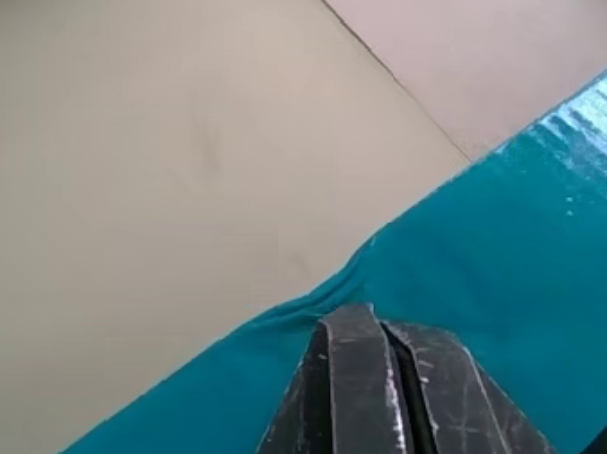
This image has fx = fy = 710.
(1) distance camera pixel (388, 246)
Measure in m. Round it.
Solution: approximately 0.13 metres
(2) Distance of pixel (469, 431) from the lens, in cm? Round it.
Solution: approximately 7 centimetres
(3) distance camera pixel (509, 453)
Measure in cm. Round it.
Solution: approximately 6 centimetres
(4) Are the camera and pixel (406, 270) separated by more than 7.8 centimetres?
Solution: yes
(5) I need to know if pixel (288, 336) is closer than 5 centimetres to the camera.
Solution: no
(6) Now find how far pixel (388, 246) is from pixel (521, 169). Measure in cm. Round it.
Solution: approximately 3 centimetres
